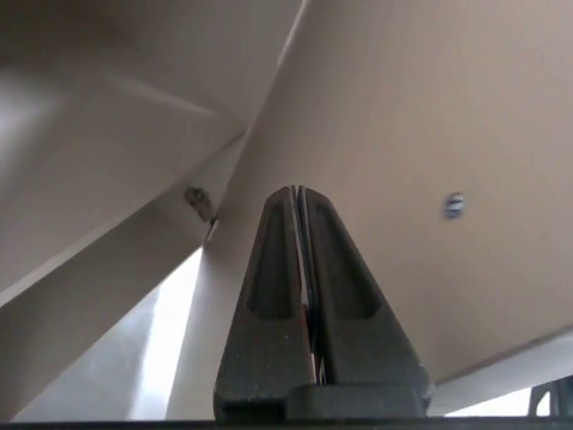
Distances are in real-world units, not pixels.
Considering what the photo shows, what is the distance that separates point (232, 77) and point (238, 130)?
6.7cm

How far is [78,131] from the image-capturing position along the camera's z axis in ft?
1.27

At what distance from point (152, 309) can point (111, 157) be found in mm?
407

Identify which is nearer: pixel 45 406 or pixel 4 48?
pixel 4 48

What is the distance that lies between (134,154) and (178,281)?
0.38 m

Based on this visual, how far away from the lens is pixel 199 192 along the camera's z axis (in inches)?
23.81

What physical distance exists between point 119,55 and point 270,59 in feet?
0.68

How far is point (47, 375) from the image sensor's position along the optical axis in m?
0.48

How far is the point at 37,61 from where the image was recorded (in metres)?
0.42

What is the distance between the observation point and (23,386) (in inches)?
18.16

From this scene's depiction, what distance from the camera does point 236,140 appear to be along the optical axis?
1.694 ft

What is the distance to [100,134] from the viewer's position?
400 millimetres

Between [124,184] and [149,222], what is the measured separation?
12.39 inches

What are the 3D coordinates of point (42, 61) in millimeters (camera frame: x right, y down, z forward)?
(-278, -175, 427)

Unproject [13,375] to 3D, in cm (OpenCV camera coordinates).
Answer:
(-34.0, 20.0, 46.1)

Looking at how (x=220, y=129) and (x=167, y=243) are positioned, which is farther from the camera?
(x=167, y=243)

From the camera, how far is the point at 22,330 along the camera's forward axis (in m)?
0.49

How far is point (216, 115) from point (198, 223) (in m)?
0.21

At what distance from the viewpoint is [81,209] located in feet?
1.11

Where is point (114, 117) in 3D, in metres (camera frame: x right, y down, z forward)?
(-0.192, -0.108, 0.422)

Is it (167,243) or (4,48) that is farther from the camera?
(167,243)
